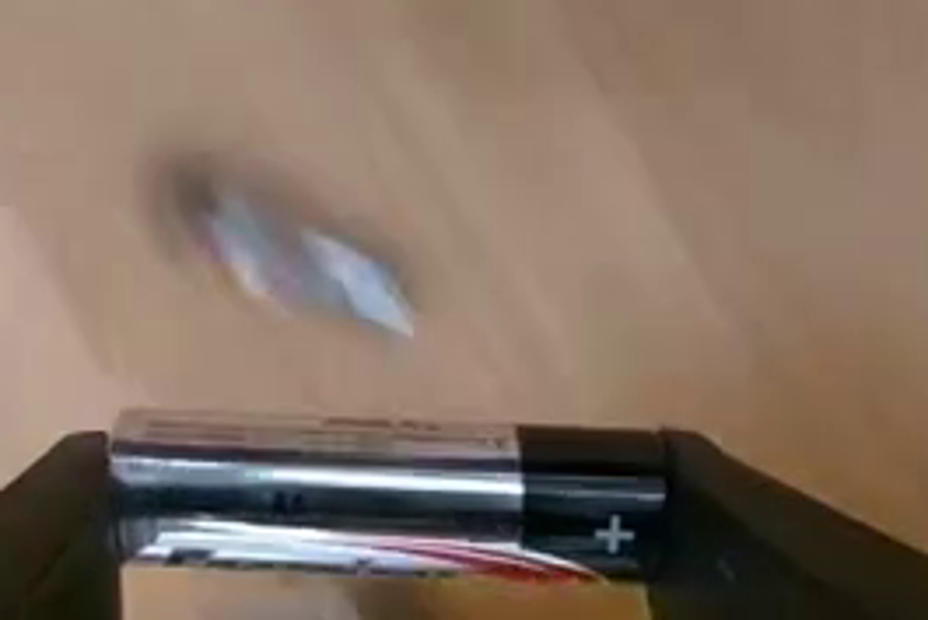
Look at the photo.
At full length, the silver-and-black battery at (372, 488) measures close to 4.7 cm.
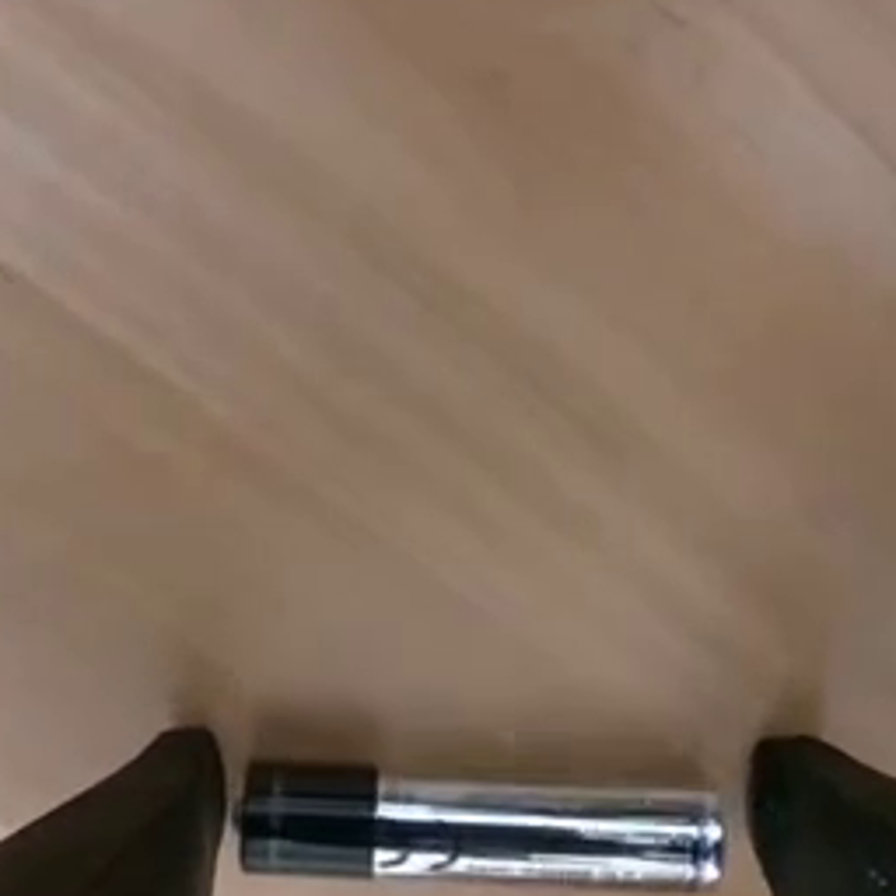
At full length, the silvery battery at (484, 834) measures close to 4.2 cm.
